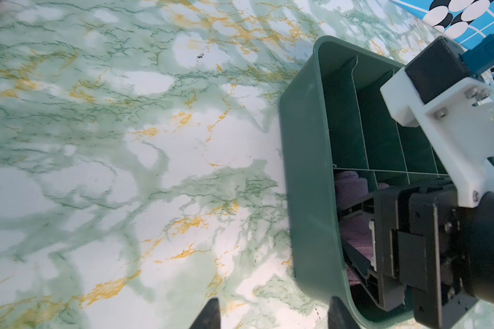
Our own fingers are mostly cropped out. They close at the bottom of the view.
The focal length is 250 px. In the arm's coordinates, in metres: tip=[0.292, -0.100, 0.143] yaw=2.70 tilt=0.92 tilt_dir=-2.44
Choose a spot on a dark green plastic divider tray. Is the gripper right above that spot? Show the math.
Dark green plastic divider tray: at (340, 129)
Where the gripper would land: (194, 284)
Error right in the image: about 0.131 m
Error up in the image: about 0.142 m
Image right, in the arm's axes = (cos(yaw), sin(yaw)) = (cos(2.70), sin(2.70)) = (-0.904, 0.427)
Image up, in the arm's axes = (-sin(yaw), cos(yaw)) = (-0.427, -0.904)
Move = error right * image right + error up * image up = 0.131 * (-0.904, 0.427) + 0.142 * (-0.427, -0.904) = (-0.179, -0.072) m
New position = tip + move = (0.292, -0.100) + (-0.179, -0.072) = (0.113, -0.172) m
Distance to move = sqrt((-0.179)^2 + (-0.072)^2) = 0.193 m
Lined up (within 0.02 m)? 0.193 >= 0.02, so no
